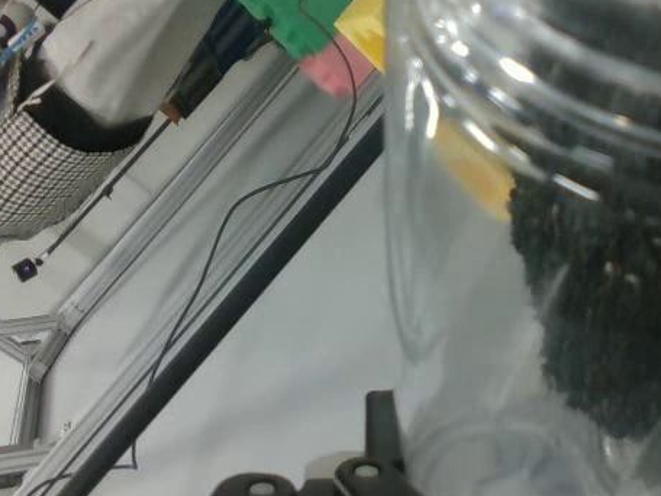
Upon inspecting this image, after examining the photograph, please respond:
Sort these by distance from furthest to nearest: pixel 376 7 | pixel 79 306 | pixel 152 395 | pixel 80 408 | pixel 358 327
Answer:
pixel 79 306
pixel 80 408
pixel 358 327
pixel 376 7
pixel 152 395

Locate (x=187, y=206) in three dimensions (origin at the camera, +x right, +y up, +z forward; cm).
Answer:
(-46.9, 13.6, 292.9)

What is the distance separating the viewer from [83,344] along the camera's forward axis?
8.864 feet

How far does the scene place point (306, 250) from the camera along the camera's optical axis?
6.111 feet

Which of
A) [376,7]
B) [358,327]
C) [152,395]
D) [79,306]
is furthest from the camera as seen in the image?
[79,306]

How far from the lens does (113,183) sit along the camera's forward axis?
3.108 m

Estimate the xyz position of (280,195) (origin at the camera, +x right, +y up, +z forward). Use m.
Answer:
(-0.131, 0.139, 2.314)

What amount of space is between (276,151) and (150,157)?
75.6 cm

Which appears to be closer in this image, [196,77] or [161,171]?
[196,77]

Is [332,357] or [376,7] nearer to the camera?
[376,7]

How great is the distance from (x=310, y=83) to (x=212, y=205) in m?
0.499

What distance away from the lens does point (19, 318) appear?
9.620ft

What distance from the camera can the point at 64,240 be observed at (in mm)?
3068

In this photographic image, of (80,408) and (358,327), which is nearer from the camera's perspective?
(358,327)

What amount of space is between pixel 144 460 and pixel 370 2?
119.1 centimetres

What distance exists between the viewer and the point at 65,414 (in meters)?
2.371

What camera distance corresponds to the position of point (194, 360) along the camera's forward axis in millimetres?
712

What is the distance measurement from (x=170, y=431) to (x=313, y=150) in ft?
2.915

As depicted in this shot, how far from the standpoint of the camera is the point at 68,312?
115.36 inches

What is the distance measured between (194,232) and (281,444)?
4.294ft

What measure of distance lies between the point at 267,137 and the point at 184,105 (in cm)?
28.6

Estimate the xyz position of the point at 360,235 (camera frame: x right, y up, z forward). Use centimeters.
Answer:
(5.8, 2.4, 171.9)

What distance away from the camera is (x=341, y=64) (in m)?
2.172
